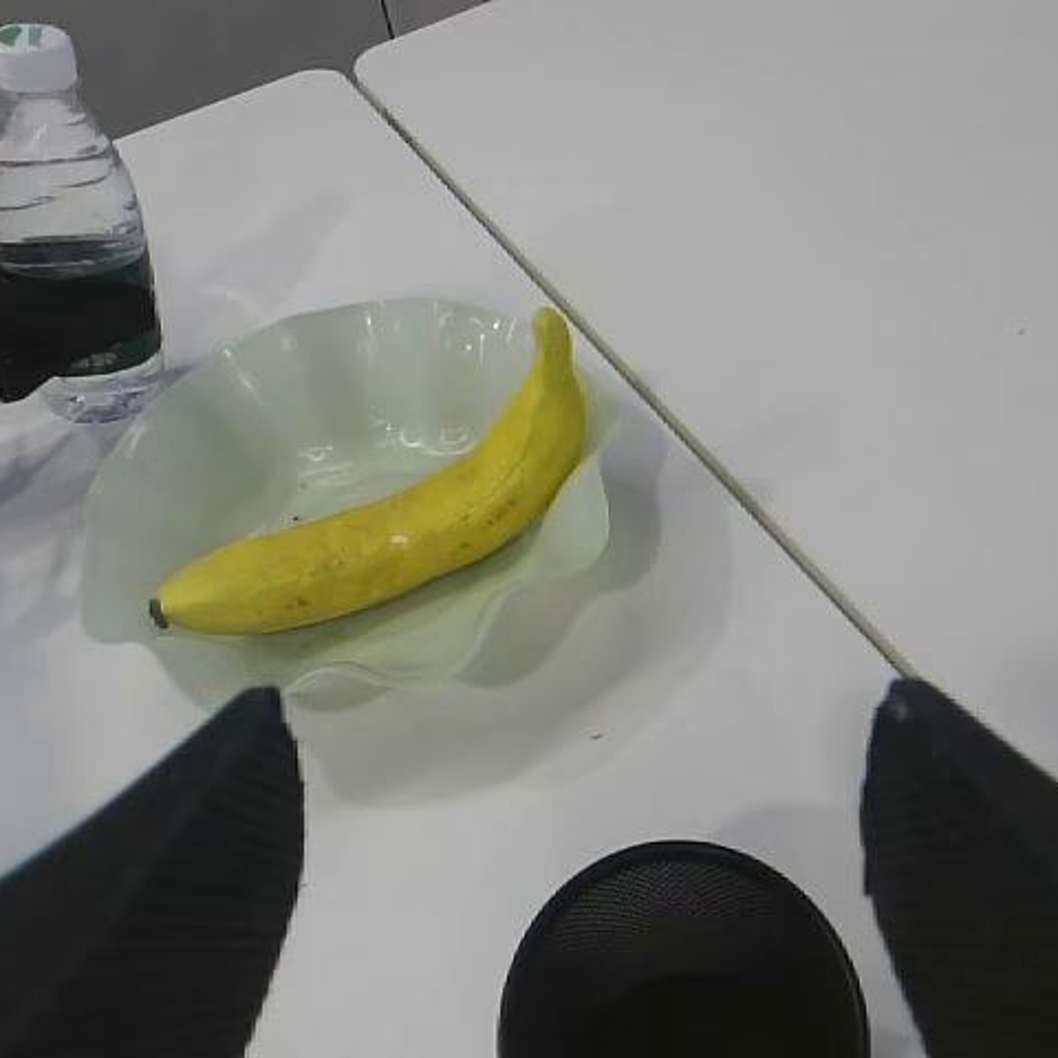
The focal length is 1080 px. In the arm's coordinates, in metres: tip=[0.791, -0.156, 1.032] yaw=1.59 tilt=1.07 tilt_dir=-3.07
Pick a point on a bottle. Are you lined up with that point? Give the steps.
Bottle: at (69, 221)
Going straight down, the gripper lands: below the picture
Offset right in the picture ≈ -0.228 m
Offset up in the picture ≈ 0.322 m
Picture right, in the arm's axes = (cos(yaw), sin(yaw)) = (cos(1.59), sin(1.59)) = (-0.019, 1.000)
Picture up, in the arm's axes = (-sin(yaw), cos(yaw)) = (-1.000, -0.019)
Move = offset right × picture right + offset up × picture up = -0.228 × (-0.019, 1.000) + 0.322 × (-1.000, -0.019) = (-0.318, -0.234) m
Goal = tip + move = (0.791, -0.156) + (-0.318, -0.234) = (0.473, -0.390) m
Length of the move = √((-0.318)² + (-0.234)²) = 0.395 m
Lined up (within 0.02 m)? 0.395 ≥ 0.02, so no
